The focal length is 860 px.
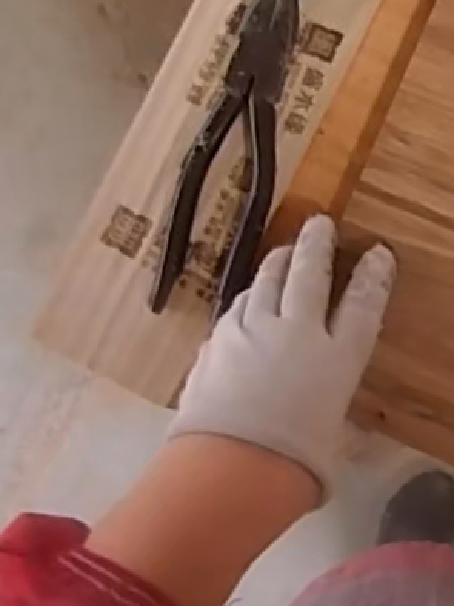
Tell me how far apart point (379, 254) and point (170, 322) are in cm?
11.6

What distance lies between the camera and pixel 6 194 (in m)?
1.306

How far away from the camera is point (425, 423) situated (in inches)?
17.20

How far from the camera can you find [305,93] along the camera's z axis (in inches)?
17.81

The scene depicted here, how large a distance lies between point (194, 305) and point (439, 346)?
0.129 meters

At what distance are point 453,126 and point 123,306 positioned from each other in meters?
0.198

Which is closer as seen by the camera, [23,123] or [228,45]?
[228,45]

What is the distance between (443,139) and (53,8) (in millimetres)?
971

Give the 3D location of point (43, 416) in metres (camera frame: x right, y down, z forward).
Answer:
(-0.277, 0.171, 1.351)

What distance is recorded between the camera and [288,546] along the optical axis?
121.1 centimetres

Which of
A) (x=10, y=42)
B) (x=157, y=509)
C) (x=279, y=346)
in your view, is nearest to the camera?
(x=157, y=509)

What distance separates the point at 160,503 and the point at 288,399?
74 millimetres

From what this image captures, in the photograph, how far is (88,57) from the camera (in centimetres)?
129.8

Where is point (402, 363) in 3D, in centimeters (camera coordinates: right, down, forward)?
(9.1, 3.1, 44.1)

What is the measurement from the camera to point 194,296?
1.502 ft

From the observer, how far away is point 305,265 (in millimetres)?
422

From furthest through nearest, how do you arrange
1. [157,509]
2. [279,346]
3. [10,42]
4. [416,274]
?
[10,42]
[416,274]
[279,346]
[157,509]

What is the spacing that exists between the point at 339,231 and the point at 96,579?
208mm

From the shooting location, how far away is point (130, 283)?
468mm

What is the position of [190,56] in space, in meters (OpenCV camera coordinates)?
(-0.020, -0.133, 0.463)

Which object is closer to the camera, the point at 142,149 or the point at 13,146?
the point at 142,149

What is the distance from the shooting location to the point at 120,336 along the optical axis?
0.466 metres

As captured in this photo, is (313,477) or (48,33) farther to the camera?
(48,33)
